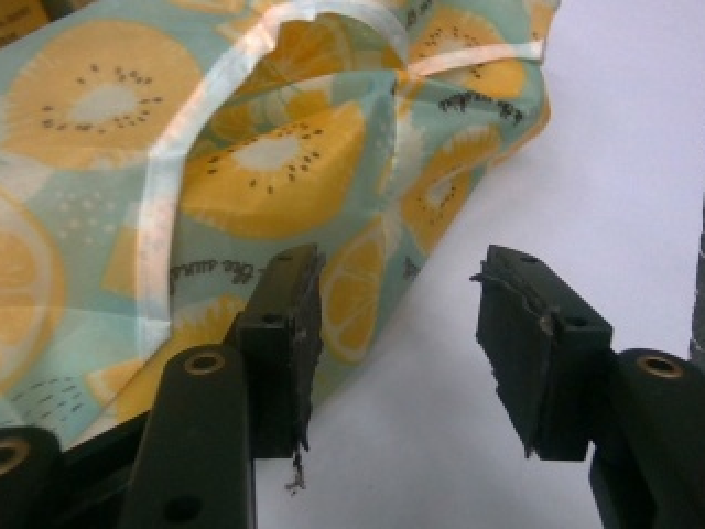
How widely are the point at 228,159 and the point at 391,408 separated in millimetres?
90

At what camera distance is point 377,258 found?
13.4 cm

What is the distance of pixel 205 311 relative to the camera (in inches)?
4.51

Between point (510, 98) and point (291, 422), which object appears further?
point (510, 98)

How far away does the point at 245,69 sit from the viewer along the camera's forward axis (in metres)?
0.120

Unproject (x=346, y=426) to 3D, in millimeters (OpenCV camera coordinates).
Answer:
(-2, 49, 146)

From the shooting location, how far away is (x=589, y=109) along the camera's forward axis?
8.96 inches

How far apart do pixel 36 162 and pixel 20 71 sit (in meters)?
0.034

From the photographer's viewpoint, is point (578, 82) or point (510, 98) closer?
point (510, 98)

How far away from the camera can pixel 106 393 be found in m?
0.108

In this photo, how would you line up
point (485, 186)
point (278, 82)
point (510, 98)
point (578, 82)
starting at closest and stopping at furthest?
point (278, 82)
point (510, 98)
point (485, 186)
point (578, 82)

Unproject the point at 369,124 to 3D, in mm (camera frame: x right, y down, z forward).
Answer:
(4, -34, 116)

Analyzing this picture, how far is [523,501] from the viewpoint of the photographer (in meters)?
0.142

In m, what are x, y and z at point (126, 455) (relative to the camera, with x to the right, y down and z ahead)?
(-0.031, 0.026, 0.066)

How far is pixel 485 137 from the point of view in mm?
143

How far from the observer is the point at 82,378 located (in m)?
0.106

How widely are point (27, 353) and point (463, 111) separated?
0.124 metres

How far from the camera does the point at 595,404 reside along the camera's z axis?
0.242 feet

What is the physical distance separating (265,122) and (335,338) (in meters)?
0.062

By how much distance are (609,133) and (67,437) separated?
9.38 inches

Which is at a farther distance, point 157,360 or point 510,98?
point 510,98

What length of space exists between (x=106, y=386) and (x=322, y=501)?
68 millimetres

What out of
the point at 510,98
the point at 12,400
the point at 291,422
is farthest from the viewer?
the point at 510,98
